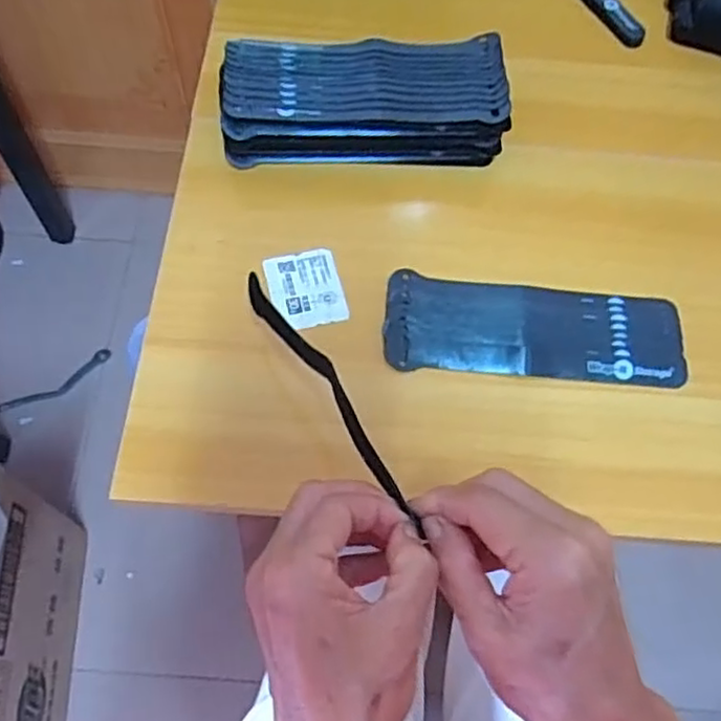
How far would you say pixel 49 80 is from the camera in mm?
920

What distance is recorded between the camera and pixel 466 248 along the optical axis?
507 millimetres

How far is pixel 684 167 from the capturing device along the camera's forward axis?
0.553 metres

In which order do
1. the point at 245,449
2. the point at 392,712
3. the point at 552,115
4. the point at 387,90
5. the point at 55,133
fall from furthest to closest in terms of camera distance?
the point at 55,133
the point at 552,115
the point at 387,90
the point at 245,449
the point at 392,712

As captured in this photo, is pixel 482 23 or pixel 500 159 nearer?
pixel 500 159

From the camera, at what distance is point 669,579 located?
0.902 metres

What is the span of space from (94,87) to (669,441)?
0.831 meters

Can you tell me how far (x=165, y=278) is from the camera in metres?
0.479

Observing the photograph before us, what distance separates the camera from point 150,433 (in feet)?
1.413

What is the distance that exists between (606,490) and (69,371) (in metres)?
0.802

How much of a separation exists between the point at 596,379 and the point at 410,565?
0.784 ft

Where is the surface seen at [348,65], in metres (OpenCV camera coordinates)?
(-0.009, -0.214, 0.507)

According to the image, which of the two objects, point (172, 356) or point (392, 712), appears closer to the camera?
point (392, 712)

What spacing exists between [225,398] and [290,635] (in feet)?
0.713

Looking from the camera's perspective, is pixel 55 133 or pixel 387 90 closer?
pixel 387 90

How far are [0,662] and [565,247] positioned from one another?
61.0cm

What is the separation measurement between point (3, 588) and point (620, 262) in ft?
1.988

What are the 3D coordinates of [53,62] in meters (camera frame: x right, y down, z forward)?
(-0.390, -0.379, 0.889)

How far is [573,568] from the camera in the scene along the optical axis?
0.839 ft

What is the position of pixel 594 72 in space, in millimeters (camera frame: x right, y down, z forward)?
(206, -253, 616)

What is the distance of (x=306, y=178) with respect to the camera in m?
0.520

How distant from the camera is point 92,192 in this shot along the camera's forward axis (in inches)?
44.71

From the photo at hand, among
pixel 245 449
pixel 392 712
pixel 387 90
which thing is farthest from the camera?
pixel 387 90
